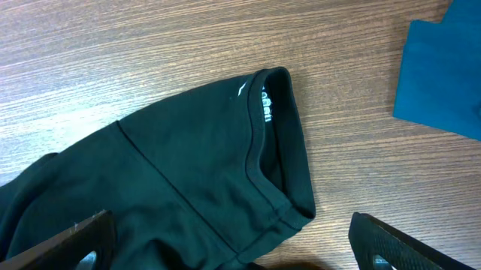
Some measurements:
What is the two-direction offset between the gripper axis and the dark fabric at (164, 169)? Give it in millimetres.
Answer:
left 70 millimetres, then down 54 millimetres
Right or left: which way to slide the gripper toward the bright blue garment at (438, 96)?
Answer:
right
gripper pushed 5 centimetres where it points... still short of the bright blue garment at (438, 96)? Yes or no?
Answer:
yes
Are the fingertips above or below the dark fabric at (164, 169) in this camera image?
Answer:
below
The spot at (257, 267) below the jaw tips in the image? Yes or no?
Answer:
yes
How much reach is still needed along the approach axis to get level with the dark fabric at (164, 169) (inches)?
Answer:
approximately 4.8 inches
